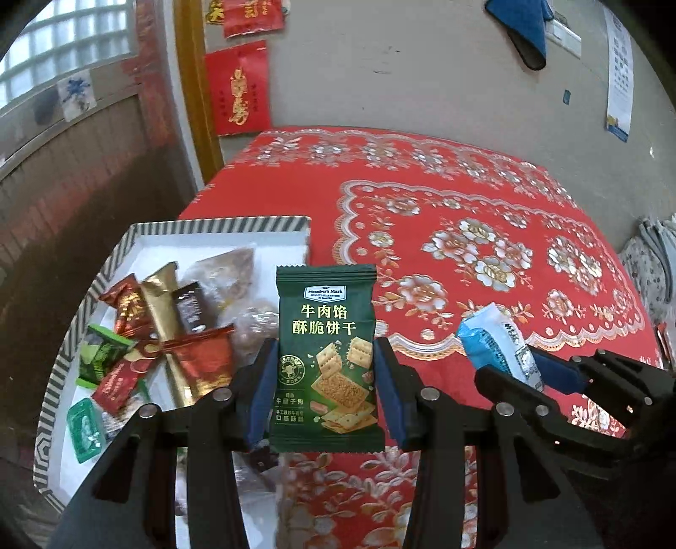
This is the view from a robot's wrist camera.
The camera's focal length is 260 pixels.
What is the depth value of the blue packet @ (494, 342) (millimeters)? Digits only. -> 117
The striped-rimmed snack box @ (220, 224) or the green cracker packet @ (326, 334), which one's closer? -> green cracker packet
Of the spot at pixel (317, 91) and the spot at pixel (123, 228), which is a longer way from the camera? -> spot at pixel (317, 91)
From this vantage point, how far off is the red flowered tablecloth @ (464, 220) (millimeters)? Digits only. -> 319
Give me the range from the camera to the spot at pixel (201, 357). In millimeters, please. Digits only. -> 142
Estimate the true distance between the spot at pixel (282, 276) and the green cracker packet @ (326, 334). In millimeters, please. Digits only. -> 38
